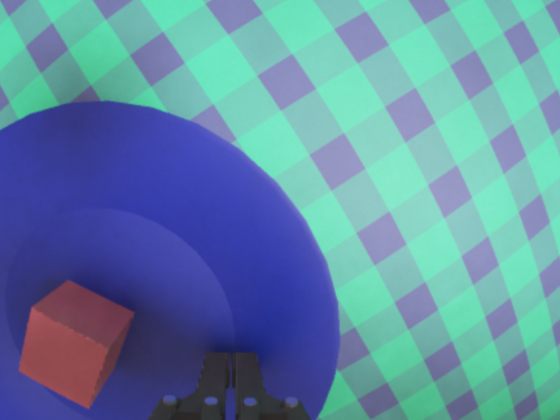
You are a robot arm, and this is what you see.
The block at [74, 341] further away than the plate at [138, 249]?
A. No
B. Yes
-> A.
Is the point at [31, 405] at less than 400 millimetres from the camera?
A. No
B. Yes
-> B.
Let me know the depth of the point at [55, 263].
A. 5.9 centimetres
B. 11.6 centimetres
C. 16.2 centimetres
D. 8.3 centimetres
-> C.
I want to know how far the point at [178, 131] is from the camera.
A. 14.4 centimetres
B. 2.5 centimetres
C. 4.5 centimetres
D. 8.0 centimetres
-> A.
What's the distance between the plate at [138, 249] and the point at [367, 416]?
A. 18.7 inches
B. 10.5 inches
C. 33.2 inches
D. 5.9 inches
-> D.
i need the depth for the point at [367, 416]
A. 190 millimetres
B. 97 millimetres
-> A.
